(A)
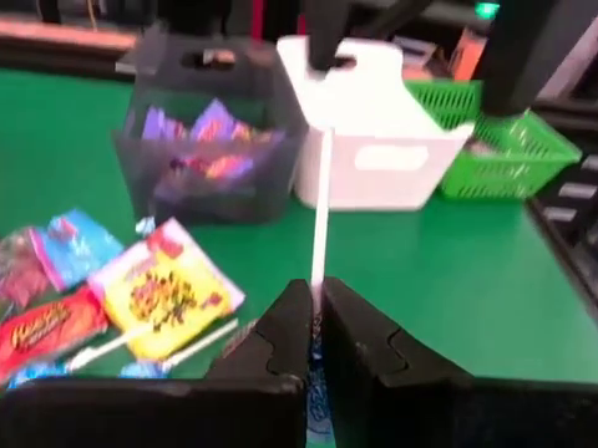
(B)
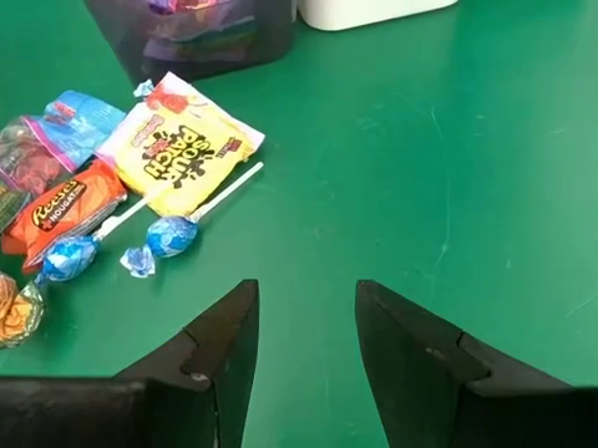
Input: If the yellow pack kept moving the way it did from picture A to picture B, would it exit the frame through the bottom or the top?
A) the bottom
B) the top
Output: B)
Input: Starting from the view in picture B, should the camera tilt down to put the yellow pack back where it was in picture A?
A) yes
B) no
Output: B)
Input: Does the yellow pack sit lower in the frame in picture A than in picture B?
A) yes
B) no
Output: A)
